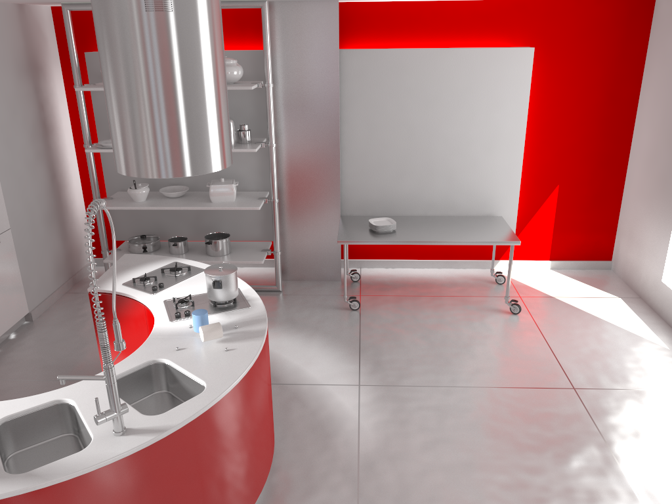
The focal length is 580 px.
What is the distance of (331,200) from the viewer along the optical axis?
5.56 meters

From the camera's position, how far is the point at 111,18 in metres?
2.78

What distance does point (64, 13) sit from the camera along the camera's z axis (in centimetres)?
481

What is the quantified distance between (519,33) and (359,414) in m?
3.72

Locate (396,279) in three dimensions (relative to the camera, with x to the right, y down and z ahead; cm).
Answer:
(61, 28, 587)

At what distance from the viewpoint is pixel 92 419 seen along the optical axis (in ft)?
7.83

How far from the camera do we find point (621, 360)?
4.40m

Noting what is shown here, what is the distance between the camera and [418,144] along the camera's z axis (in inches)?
213

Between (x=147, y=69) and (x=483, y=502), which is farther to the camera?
(x=483, y=502)

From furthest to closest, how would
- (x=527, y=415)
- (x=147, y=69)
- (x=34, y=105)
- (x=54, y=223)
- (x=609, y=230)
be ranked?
(x=609, y=230), (x=54, y=223), (x=34, y=105), (x=527, y=415), (x=147, y=69)

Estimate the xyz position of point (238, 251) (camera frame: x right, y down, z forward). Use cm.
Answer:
(-92, 0, 551)

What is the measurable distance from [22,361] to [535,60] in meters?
5.08

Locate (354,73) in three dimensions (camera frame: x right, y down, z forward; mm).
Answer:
(167, -1600, 5206)

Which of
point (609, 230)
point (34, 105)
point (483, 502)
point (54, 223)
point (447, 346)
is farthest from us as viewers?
point (609, 230)

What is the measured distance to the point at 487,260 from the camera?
6.09 m

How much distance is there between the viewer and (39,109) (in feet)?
17.2

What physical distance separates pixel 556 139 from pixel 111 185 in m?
4.34

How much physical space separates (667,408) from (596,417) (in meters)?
0.51

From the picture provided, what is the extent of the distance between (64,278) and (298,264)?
2.29 m

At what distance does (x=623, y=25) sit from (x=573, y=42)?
0.45 m

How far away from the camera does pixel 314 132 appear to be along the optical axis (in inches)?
210

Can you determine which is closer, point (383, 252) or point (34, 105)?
point (34, 105)

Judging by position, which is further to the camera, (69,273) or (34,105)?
(69,273)
